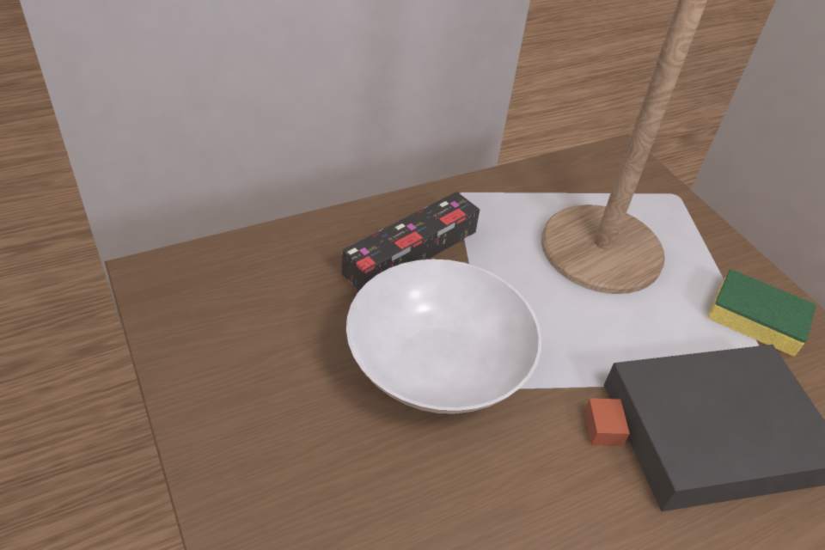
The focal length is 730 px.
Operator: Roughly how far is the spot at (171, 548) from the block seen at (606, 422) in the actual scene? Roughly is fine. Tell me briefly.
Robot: Approximately 871 millimeters.
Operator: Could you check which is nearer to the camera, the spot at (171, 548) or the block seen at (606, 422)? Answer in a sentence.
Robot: It looks like the block seen at (606, 422) is nearer.
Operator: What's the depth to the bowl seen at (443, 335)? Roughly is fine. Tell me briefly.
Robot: Depth: 760 millimeters.
